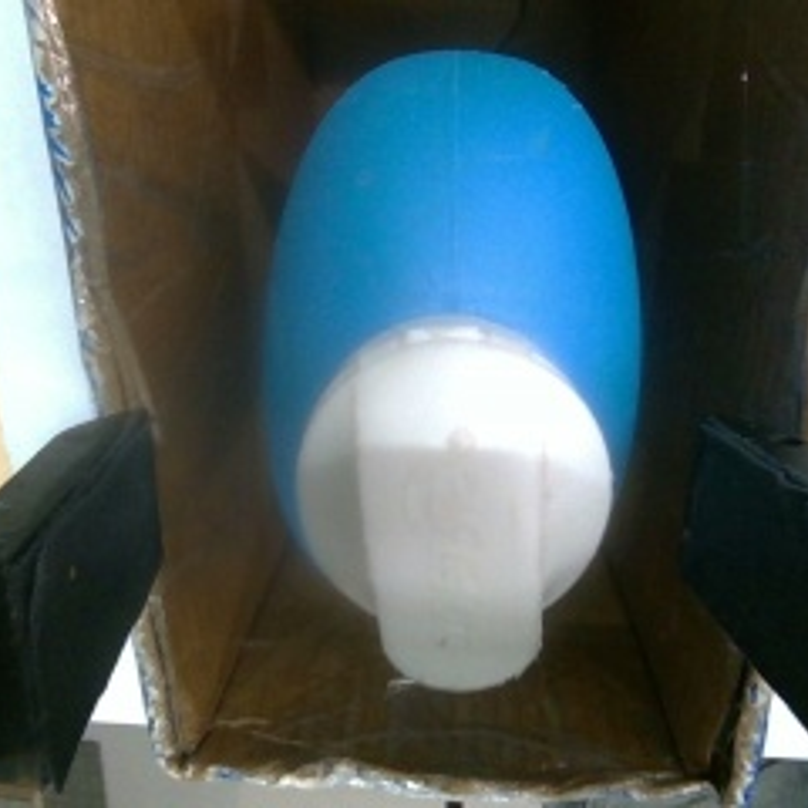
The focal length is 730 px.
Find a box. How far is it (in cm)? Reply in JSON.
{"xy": [749, 95], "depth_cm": 11.4}
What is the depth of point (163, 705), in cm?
12.6
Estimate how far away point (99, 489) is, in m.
0.077
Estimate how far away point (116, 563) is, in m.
0.082
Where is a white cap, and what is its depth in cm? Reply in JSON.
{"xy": [452, 462], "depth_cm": 6.8}
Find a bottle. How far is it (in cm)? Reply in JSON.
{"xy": [452, 334], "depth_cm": 7.4}
